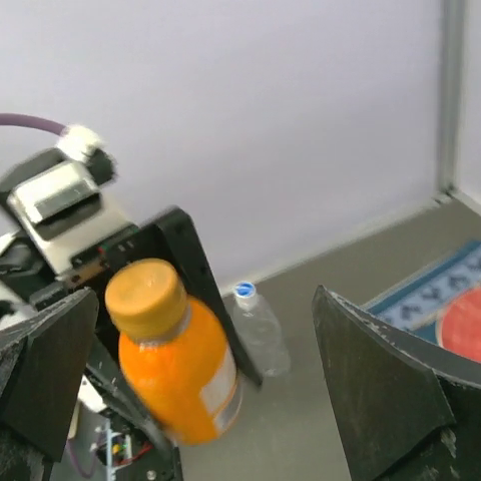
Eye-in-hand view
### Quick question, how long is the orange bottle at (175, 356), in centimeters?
11.8 centimeters.

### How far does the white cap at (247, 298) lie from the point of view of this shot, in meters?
0.562 meters.

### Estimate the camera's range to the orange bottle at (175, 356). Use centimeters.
20.6 centimeters.

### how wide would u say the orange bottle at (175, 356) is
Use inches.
2.3 inches.

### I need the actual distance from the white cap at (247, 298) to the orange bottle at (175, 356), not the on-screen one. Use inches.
14.3 inches.

